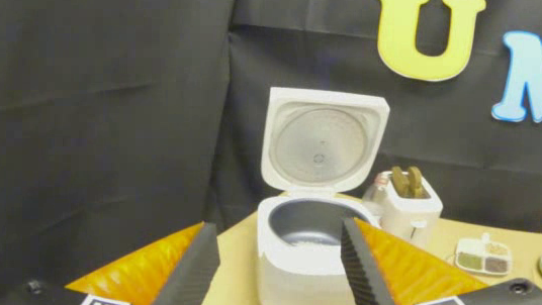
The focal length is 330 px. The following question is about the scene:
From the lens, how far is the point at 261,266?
0.516 meters

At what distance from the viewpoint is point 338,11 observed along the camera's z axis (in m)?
0.977

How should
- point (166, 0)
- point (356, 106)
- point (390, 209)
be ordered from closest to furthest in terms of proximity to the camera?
point (356, 106) < point (390, 209) < point (166, 0)

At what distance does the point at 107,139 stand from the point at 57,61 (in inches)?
11.94

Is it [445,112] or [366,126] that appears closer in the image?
[366,126]

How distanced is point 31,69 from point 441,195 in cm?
126.5

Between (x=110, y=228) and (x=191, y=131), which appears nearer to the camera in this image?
(x=110, y=228)

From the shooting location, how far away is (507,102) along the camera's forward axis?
80.8 centimetres

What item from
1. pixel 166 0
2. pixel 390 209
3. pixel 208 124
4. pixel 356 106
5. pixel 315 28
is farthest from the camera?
pixel 208 124

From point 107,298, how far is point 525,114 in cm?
110.6

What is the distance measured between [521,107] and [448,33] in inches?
14.35

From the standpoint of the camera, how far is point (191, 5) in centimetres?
95.8

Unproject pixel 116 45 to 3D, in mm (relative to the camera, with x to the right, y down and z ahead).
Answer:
(-434, -315, 779)

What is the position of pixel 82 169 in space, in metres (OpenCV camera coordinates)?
(-0.529, 0.080, 0.810)

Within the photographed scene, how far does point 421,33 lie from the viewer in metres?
0.870

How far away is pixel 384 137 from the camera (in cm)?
103.2

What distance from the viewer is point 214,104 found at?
1225mm

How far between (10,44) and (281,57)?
2.933 feet

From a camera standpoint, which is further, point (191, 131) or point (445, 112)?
point (191, 131)

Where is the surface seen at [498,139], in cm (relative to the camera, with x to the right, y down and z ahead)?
(71.6, -0.5, 84.9)

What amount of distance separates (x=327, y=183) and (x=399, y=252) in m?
0.608

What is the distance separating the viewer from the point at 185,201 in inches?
48.59

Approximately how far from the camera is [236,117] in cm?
129.1
